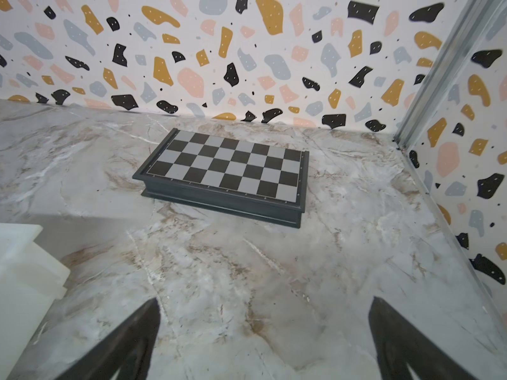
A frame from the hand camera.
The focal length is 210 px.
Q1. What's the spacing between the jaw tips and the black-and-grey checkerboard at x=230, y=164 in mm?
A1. 258

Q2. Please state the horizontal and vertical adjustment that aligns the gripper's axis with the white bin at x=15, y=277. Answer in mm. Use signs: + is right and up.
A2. [-217, -58]

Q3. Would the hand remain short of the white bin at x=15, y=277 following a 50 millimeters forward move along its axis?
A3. Yes

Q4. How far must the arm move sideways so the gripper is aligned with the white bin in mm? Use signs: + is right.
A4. -217

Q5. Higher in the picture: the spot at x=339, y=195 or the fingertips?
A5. The spot at x=339, y=195

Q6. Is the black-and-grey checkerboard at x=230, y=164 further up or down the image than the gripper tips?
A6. Up

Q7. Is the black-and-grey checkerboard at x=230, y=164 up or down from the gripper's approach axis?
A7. down

